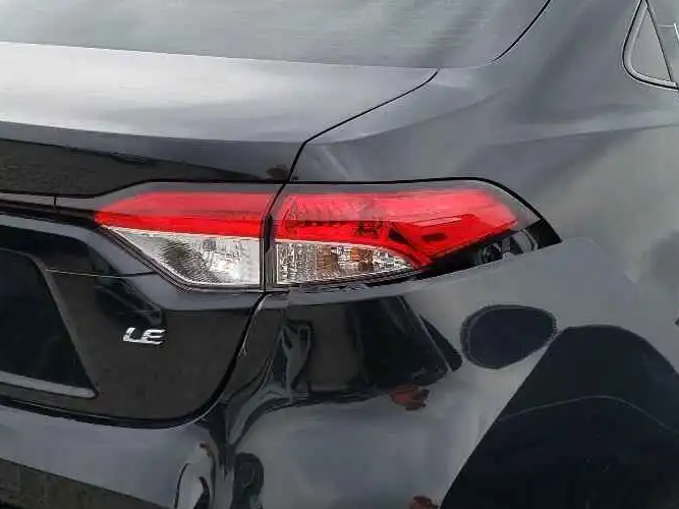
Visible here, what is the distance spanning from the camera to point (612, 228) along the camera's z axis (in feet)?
6.06

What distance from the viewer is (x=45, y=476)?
5.45 feet

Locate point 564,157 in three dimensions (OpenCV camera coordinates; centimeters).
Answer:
(35, -15, 180)

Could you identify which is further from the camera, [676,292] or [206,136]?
[676,292]

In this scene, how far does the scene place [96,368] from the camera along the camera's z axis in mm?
1648

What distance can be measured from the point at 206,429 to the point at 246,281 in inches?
8.4

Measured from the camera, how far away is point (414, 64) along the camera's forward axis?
1.84m

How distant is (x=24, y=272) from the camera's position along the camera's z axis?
169 cm

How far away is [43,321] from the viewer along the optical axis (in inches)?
66.7

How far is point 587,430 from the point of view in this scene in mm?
1684

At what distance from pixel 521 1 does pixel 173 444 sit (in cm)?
98

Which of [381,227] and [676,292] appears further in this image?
[676,292]

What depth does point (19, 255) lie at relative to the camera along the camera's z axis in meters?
1.69

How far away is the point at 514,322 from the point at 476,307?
69 millimetres

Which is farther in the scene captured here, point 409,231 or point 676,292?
point 676,292

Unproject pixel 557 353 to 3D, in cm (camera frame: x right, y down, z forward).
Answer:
(32, 15, 167)

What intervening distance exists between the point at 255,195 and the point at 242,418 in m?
0.30

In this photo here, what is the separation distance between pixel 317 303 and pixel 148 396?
285mm

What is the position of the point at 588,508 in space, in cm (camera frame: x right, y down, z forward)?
(38, 38, 169)

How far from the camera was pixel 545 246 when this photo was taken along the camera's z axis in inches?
67.6

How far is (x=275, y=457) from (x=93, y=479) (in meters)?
0.28
